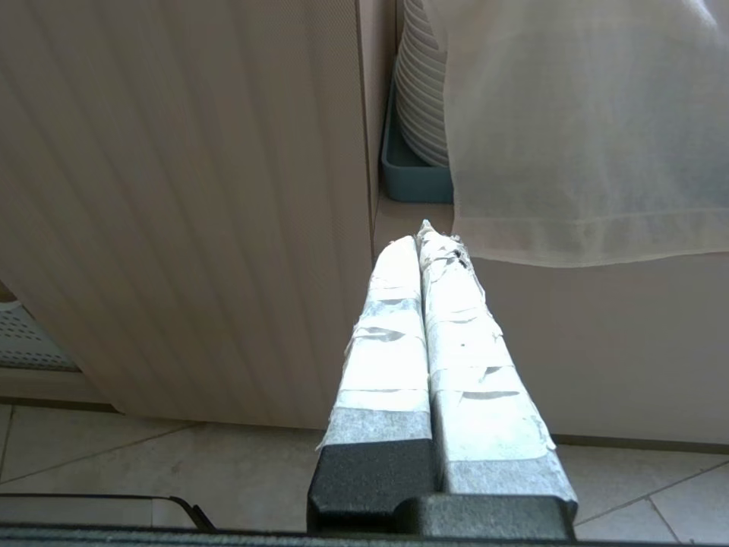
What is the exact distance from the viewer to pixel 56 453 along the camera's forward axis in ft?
2.556

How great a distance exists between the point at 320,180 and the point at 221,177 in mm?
82

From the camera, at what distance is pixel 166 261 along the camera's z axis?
1.592ft

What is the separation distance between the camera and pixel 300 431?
77.7 centimetres

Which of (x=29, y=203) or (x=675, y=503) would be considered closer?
(x=29, y=203)

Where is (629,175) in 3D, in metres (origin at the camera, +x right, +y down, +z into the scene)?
(0.226, -0.083, 0.409)

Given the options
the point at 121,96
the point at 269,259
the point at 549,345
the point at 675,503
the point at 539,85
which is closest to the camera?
the point at 121,96

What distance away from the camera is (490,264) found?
17.96 inches

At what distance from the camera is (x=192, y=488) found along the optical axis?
2.389ft

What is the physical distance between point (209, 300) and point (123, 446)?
41.6 cm

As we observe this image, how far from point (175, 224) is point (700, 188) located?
47.3 cm

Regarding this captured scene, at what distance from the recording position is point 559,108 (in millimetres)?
384

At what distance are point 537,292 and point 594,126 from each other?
16.5 cm

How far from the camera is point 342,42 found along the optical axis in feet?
1.003

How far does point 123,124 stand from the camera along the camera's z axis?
0.370 meters

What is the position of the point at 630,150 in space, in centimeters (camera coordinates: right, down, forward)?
(22.1, -10.2, 39.7)

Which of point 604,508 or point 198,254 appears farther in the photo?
point 604,508

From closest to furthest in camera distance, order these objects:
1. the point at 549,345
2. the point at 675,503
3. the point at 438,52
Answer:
the point at 438,52 → the point at 549,345 → the point at 675,503

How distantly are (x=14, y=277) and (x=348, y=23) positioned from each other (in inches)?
18.22

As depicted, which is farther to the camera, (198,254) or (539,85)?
(198,254)

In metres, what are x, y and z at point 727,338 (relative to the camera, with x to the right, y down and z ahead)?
(0.385, 0.069, 0.502)

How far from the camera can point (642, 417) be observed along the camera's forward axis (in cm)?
64.0

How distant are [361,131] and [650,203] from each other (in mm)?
267
